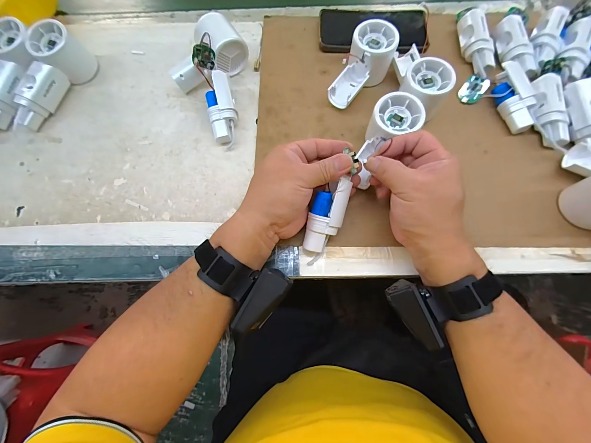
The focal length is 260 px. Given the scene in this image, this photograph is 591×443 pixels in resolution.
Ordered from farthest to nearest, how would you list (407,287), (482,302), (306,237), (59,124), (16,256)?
(59,124), (16,256), (306,237), (407,287), (482,302)

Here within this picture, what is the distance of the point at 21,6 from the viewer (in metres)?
0.39

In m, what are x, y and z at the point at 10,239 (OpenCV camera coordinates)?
(-0.362, 0.022, 0.334)

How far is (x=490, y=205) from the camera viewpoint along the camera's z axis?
330 mm

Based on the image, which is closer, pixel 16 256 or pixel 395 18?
pixel 16 256

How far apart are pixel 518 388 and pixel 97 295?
4.147 feet

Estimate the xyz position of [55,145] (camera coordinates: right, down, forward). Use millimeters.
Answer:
(-341, -107, 372)

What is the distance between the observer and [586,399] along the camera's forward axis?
202 mm

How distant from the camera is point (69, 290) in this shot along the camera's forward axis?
1045 millimetres

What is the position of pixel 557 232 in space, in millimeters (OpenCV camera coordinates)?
(313, 13, 314)

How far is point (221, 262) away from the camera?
0.25m

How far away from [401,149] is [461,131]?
156 millimetres

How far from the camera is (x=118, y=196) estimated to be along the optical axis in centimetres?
34.8

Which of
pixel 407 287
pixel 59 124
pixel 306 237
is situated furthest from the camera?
pixel 59 124

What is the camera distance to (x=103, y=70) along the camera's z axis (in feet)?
1.35

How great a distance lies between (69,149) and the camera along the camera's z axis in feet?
1.21

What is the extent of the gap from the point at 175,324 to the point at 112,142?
0.29 m

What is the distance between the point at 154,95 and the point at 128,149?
0.10m

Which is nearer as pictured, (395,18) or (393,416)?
(393,416)

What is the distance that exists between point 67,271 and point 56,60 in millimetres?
297

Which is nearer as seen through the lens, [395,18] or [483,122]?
[483,122]

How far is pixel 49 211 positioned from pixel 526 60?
0.68 metres

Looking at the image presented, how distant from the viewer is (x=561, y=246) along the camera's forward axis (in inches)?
12.25
